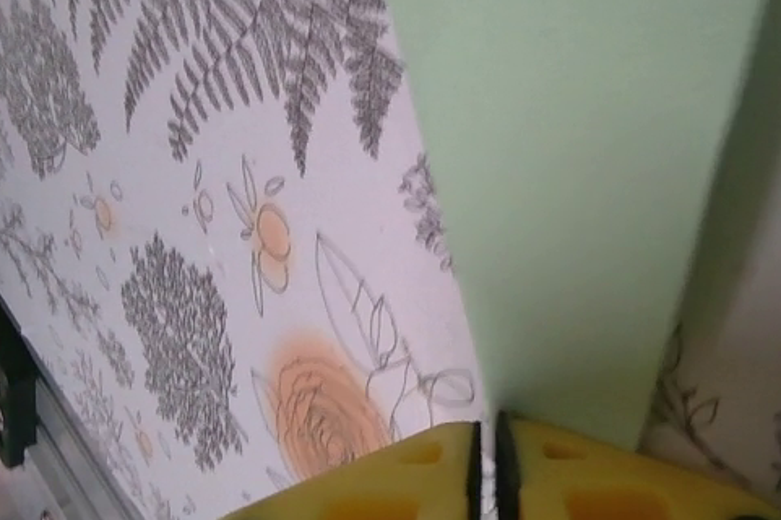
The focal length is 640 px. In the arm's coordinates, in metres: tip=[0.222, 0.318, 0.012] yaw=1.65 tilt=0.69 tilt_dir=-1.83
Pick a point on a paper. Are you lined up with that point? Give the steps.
Paper: at (580, 111)
Going straight down, the gripper lands at: (498, 446)
Error right in the picture ≈ 0.015 m
Error up in the picture ≈ 0.050 m
Picture right, in the arm's axes = (cos(yaw), sin(yaw)) = (cos(1.65), sin(1.65)) = (-0.079, 0.997)
Picture up, in the arm's axes = (-sin(yaw), cos(yaw)) = (-0.997, -0.079)
Move = error right * picture right + error up * picture up = 0.015 * (-0.079, 0.997) + 0.050 * (-0.997, -0.079) = (-0.051, 0.011) m
Target = tip + move = (0.222, 0.318) + (-0.051, 0.011) = (0.171, 0.329) m
Length of the move = sqrt((-0.051)^2 + 0.011^2) = 0.052 m
Lined up (within 0.02 m)? 0.052 >= 0.02, so no
